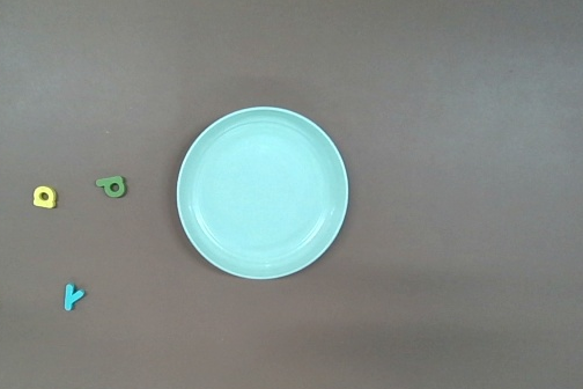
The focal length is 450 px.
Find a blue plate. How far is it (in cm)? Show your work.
Location: (263, 186)
Edges: (177, 193), (347, 193)
Apparent size = 347 - 177 = 170 px
Physical size ~ 19.8 cm
Distance from the camera = focal length * physical size / apparent size = 450 * 19.8 / 170 = 52.4 cm
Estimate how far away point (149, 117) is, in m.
0.526
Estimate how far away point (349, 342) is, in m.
0.583
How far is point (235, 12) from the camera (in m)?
0.501
